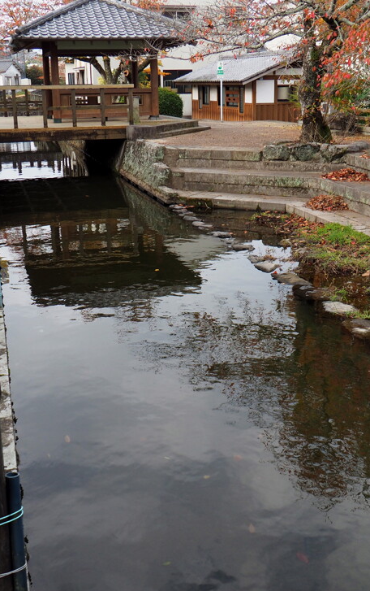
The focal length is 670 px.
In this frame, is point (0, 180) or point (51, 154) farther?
point (51, 154)

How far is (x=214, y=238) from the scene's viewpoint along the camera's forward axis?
12.6 m

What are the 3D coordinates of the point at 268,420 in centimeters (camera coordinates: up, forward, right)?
(-111, 597, 75)

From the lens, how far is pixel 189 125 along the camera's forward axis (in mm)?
23350

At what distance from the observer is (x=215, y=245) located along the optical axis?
39.6ft

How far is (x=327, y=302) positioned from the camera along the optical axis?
8681 mm

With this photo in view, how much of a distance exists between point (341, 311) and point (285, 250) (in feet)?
10.9

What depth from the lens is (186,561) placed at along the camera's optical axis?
14.0 ft

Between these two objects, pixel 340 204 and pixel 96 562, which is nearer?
pixel 96 562

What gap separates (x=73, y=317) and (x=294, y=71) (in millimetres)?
25332

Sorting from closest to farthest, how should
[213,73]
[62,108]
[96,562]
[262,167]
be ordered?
[96,562]
[262,167]
[62,108]
[213,73]

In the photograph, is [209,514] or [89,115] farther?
[89,115]

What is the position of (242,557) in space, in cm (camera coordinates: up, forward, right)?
(-166, 428, 37)

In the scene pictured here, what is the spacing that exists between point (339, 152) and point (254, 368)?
10203mm

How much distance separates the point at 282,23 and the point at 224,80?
16657mm

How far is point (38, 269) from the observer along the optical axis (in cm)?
1104

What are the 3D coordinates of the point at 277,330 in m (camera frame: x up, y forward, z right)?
(-0.41, 7.95, 1.10)

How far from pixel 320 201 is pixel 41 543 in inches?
415

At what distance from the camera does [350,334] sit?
771 cm

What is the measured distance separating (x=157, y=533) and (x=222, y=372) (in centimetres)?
262

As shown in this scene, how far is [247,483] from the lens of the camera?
5.06 m

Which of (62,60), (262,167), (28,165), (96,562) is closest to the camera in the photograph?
(96,562)

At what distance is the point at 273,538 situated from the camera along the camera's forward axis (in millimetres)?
4441
